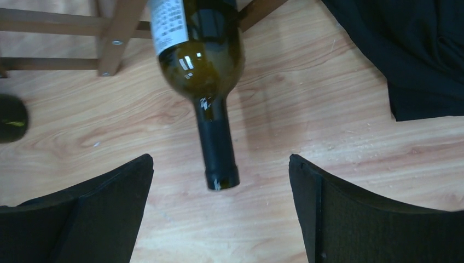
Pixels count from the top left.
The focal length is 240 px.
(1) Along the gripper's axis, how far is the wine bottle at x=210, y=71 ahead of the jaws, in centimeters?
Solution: I'd say 6.7 cm.
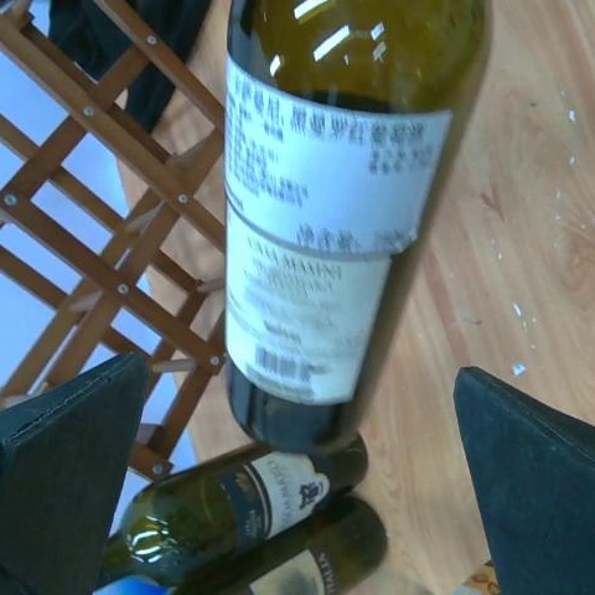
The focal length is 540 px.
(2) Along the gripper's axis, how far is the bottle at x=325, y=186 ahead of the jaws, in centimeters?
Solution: I'd say 3.5 cm.
